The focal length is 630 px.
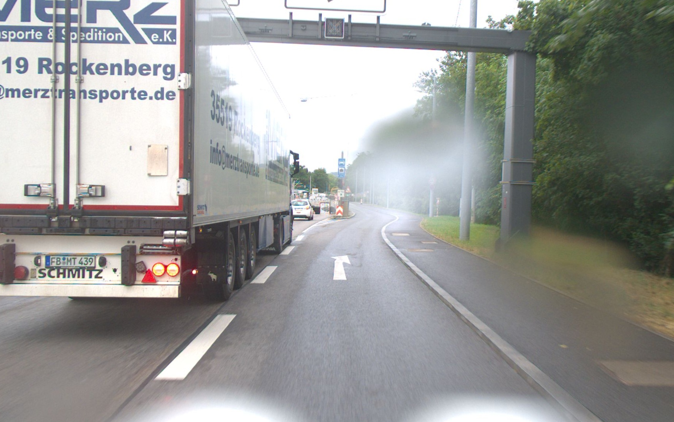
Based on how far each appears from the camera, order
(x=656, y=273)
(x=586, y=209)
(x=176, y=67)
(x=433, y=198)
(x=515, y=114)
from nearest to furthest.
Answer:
(x=176, y=67), (x=656, y=273), (x=515, y=114), (x=586, y=209), (x=433, y=198)

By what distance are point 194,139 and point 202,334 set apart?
2104 millimetres

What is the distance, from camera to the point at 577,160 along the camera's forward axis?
14866 mm

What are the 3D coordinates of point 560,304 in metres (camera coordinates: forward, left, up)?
(8.92, -3.17, -1.26)

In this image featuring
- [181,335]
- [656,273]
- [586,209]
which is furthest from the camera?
[586,209]

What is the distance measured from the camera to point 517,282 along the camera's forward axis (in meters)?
11.4

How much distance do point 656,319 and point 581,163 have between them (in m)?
7.85

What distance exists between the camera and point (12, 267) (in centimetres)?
592

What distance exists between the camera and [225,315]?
8216 millimetres

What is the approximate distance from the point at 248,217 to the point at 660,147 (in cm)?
811

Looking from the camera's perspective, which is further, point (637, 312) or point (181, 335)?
point (637, 312)

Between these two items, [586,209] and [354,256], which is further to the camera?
[586,209]

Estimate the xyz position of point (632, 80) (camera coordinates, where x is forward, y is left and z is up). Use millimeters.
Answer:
(14035, -6646, 2785)

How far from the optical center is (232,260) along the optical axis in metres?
9.54

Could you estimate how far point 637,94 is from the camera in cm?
1390

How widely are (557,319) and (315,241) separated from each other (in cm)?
1486

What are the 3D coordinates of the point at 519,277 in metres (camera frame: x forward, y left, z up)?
(11.92, -3.46, -1.20)

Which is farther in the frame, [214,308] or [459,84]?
[459,84]

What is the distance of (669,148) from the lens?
12507 millimetres

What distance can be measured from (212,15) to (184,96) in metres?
1.74

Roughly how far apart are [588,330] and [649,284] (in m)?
5.24

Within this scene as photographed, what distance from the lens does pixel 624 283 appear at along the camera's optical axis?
10.9 metres

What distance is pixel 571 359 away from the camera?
18.8 feet
